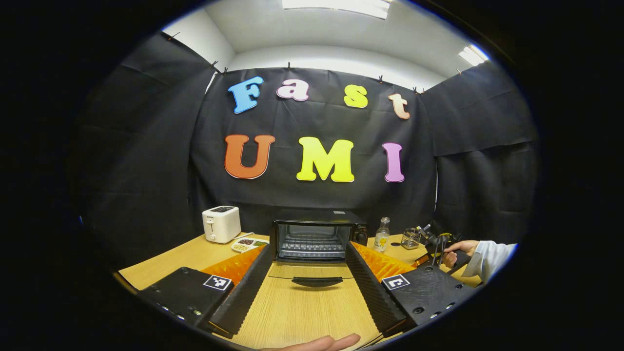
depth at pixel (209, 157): 78 cm
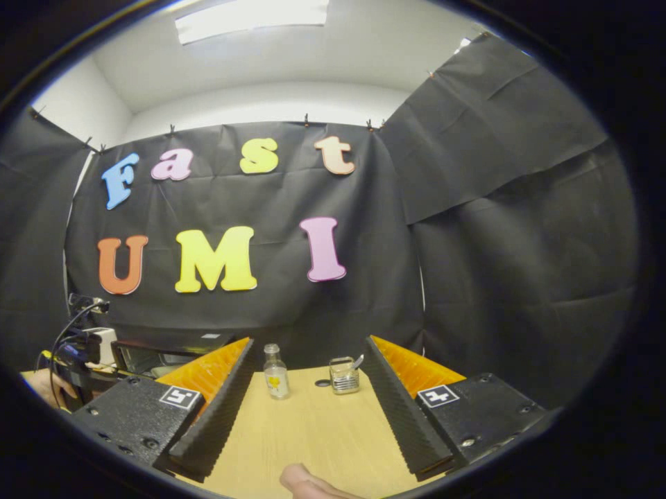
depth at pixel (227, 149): 93 cm
